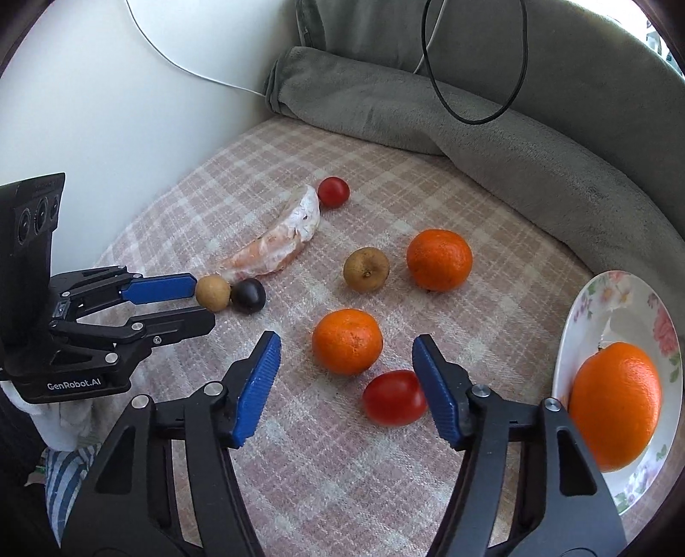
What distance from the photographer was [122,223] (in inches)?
10.34

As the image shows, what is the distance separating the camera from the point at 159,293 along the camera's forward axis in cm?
15.7

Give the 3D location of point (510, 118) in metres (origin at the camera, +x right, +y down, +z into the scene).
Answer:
(0.137, -0.126, 0.160)

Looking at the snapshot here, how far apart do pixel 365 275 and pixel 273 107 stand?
0.29 metres

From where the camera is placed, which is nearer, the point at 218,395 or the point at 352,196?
the point at 218,395

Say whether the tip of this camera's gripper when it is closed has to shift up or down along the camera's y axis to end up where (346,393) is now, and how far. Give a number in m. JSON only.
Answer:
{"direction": "down", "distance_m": 0.033}

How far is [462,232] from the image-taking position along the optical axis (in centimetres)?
18.6

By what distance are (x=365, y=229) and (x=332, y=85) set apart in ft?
0.66

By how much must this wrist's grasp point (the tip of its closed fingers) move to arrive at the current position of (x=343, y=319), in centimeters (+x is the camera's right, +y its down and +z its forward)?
(-0.1, -1.2, 0.2)

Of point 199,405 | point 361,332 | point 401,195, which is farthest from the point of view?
point 401,195

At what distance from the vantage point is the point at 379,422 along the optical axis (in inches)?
4.46

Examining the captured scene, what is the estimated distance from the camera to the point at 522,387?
0.12 m

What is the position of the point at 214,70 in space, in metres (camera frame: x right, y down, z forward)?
(-0.169, -0.259, 0.238)

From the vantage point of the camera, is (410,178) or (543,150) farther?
(410,178)

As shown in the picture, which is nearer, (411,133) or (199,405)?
(199,405)

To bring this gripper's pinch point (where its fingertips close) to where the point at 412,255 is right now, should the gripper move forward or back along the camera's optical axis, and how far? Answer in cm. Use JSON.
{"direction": "forward", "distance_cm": 2.4}

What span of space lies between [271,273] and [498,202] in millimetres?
198

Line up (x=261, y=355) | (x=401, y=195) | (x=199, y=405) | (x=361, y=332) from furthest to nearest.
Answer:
(x=401, y=195) → (x=361, y=332) → (x=261, y=355) → (x=199, y=405)

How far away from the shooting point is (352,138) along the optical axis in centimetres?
26.7

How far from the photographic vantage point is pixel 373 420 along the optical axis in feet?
0.38

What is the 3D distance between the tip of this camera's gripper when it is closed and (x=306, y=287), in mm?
60

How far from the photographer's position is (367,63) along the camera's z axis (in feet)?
0.79

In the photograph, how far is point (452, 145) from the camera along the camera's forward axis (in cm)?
19.7

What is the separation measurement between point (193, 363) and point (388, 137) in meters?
0.26

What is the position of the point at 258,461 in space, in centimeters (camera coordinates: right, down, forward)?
(-4.9, 11.0, 11.7)

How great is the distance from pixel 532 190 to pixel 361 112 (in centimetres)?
18.6
